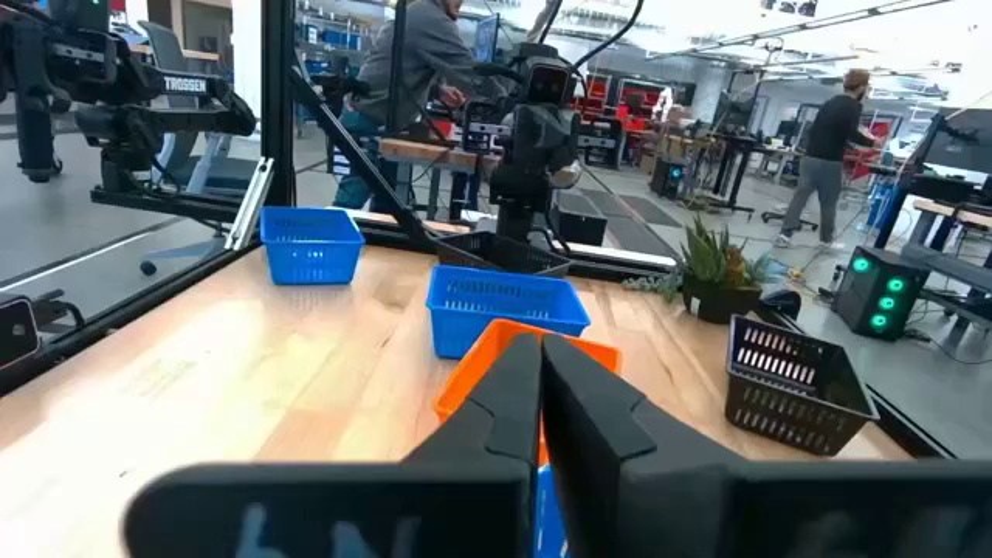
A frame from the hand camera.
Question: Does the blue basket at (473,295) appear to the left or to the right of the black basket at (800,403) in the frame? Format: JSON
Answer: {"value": "left"}

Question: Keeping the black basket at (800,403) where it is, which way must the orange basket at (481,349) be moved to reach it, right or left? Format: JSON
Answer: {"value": "right"}

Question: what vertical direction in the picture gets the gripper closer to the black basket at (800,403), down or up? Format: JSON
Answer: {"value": "down"}

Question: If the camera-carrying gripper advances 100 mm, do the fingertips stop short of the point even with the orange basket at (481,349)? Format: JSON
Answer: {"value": true}

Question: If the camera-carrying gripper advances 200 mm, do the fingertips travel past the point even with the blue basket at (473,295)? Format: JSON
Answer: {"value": false}

